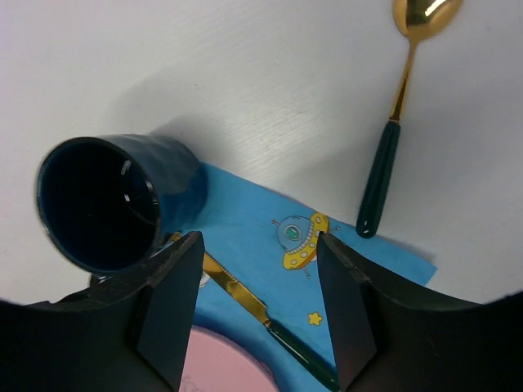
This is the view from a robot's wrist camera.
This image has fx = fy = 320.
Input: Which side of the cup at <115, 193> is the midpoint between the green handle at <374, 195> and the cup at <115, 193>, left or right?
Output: right
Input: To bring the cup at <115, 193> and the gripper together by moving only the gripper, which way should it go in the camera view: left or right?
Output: left
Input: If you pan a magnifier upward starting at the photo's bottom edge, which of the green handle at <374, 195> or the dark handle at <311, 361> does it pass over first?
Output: the dark handle
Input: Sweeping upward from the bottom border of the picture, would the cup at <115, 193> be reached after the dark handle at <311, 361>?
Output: yes
